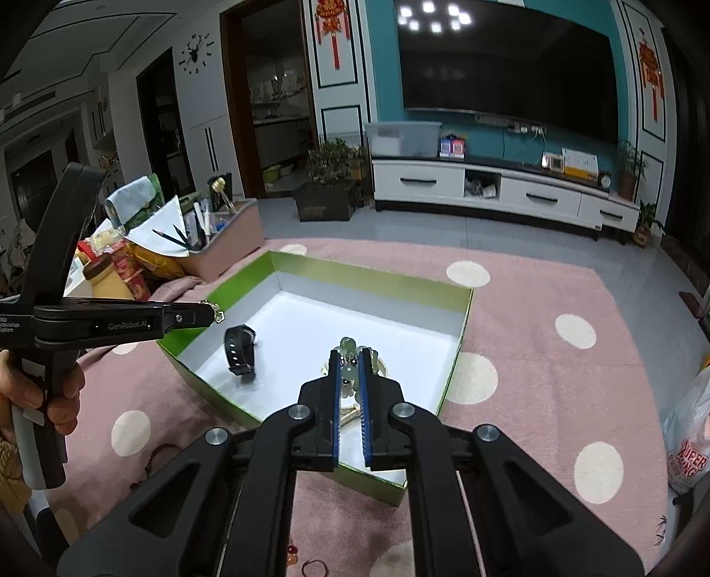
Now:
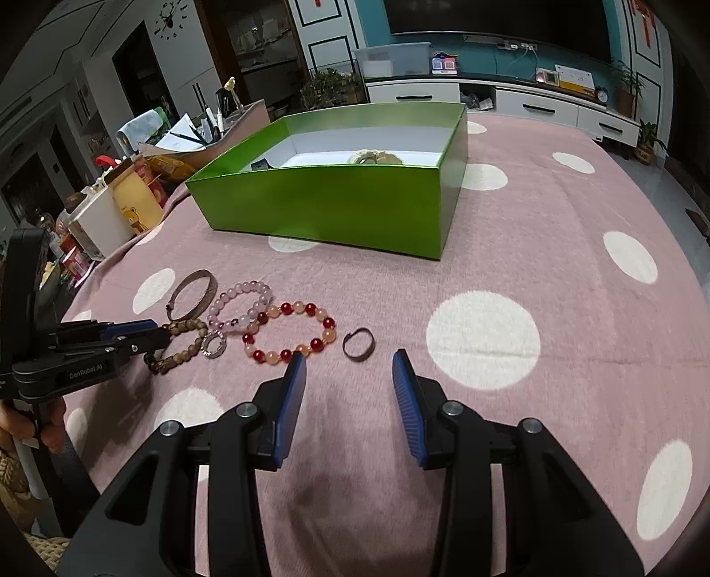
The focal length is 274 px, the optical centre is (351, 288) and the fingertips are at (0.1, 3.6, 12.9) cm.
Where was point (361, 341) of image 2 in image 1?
[317, 568]
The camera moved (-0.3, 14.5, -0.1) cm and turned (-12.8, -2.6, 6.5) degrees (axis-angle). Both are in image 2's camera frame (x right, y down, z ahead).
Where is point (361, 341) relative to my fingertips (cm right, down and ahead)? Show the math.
Match in image 1: (317, 568)
Lens distortion: too large to triangulate
Depth by eye: about 16.4 cm
Right of the camera = (x - centre x) * depth / focal length = (361 - 351) * 16.4 / 274 = 0.6 cm
Down from the camera = (y - centre y) * depth / focal length = (341 - 288) * 16.4 / 274 = 3.2 cm
From the fingertips = (right, down, depth) - fingertips = (0.6, 3.2, 16.4) - (0.1, 3.6, 12.9) = (0.5, -0.4, 3.5) cm
Would closing now pinch that exact spot? no
